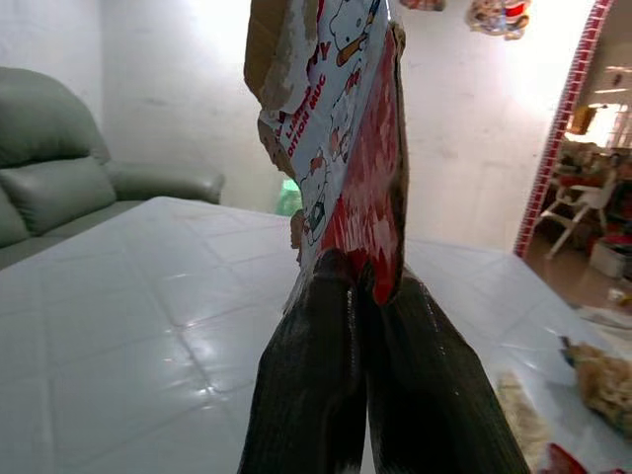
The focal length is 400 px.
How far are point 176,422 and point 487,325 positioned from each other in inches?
15.22

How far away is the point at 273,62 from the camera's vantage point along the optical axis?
177 millimetres

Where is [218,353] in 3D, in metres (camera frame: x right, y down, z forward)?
(-0.092, 0.116, 0.378)

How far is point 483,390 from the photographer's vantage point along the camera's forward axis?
2.43 inches

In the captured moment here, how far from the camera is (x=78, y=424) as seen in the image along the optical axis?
277 millimetres

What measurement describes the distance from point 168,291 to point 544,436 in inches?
15.85

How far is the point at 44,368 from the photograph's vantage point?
32.1cm

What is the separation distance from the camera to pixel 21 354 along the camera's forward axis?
0.335m

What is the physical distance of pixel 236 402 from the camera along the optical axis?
1.046ft

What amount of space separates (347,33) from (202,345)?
0.333m

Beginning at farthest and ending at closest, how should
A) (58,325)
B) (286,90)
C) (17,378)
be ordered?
(58,325) > (17,378) > (286,90)

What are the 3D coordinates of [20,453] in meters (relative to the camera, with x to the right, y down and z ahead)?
(-0.186, 0.140, 0.252)

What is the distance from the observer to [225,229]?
0.764m

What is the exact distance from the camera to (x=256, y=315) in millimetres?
454

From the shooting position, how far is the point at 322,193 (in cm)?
14.4

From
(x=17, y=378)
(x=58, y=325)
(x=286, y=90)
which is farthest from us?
(x=58, y=325)

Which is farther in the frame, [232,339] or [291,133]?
[232,339]

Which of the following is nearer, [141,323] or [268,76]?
[268,76]

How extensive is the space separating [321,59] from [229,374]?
0.288 m

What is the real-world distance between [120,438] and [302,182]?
0.227 metres

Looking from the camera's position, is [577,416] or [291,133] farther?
[577,416]

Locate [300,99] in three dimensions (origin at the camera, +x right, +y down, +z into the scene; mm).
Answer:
(-7, -54, 166)

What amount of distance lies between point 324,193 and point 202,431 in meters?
0.232
